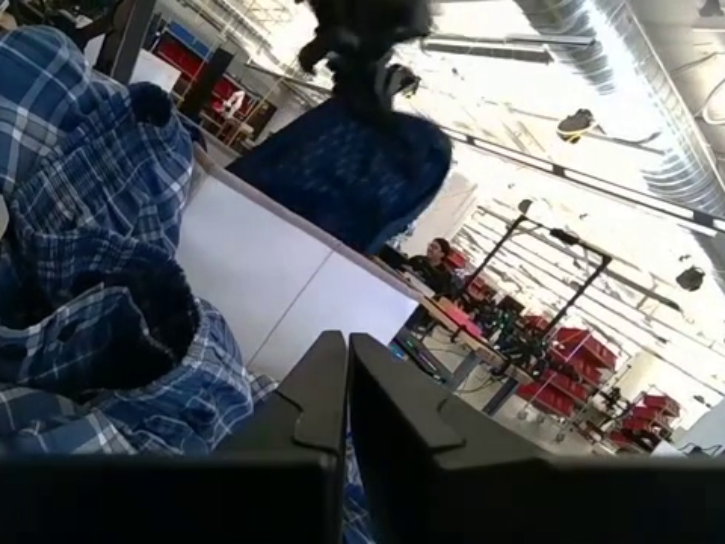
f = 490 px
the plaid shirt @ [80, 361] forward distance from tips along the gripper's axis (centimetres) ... 9
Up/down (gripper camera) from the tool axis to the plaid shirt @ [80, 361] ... down
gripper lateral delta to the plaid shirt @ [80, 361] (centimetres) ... 11 to the left
